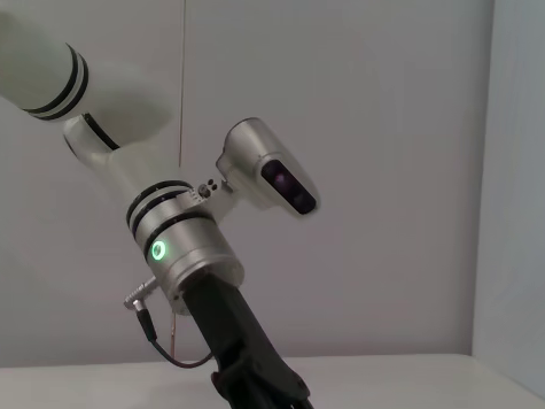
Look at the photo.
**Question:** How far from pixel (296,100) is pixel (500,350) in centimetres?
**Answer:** 35.6 centimeters

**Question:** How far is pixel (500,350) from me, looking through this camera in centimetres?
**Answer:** 76.1 centimeters

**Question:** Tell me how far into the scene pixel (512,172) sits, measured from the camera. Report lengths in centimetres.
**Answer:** 75.8 centimeters

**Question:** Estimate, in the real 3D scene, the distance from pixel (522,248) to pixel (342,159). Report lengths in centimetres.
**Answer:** 22.0 centimeters

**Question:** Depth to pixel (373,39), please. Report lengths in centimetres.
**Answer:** 79.7 centimeters

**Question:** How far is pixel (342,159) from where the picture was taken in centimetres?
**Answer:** 80.9 centimeters

